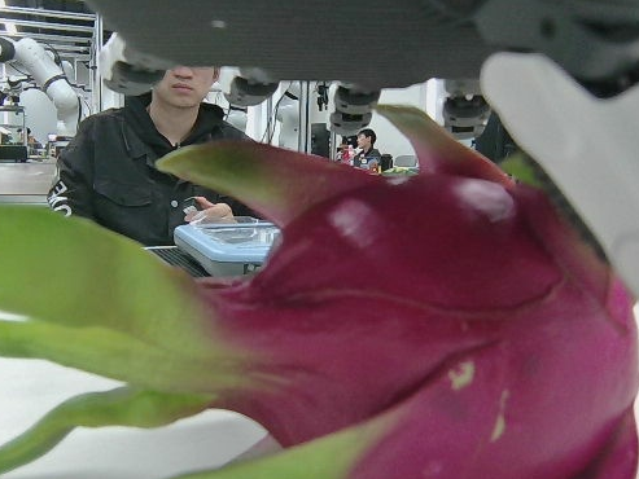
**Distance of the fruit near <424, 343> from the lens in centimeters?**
12.6 cm.

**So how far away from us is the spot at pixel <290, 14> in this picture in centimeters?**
9.2 cm.

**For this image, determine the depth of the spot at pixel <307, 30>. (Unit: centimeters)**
9.6 cm.

